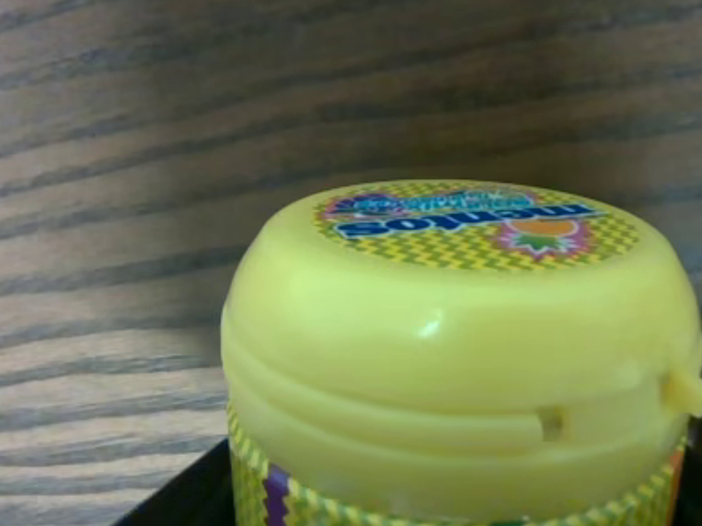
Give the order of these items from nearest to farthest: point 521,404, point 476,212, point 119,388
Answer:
point 521,404, point 476,212, point 119,388

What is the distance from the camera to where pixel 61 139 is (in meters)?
0.12

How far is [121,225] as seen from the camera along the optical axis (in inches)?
4.68

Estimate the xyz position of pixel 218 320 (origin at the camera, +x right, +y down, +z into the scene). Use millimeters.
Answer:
(-25, 11, 120)

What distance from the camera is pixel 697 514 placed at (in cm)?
6.2

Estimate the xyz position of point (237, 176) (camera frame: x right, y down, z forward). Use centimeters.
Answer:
(-2.0, -1.6, 10.9)

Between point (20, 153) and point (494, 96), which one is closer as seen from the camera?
point (494, 96)

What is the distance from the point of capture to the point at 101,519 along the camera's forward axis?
14.4 cm

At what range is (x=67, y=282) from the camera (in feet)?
0.41

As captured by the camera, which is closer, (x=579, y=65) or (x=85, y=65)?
(x=579, y=65)

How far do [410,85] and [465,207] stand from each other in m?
0.03

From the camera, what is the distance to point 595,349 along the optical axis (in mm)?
59

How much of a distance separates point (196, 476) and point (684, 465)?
62 millimetres

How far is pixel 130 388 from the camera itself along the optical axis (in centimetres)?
13.1

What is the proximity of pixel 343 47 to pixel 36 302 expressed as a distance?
8.2 cm

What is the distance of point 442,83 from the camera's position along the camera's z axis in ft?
0.31

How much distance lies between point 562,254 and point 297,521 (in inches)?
1.71

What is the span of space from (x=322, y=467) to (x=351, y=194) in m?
0.04

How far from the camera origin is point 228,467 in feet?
0.27

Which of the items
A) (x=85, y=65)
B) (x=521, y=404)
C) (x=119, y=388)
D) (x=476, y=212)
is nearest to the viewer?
(x=521, y=404)

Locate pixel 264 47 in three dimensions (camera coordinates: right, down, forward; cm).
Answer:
(-1.4, -3.6, 10.1)

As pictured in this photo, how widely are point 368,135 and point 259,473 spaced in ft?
0.19

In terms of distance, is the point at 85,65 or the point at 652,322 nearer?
the point at 652,322
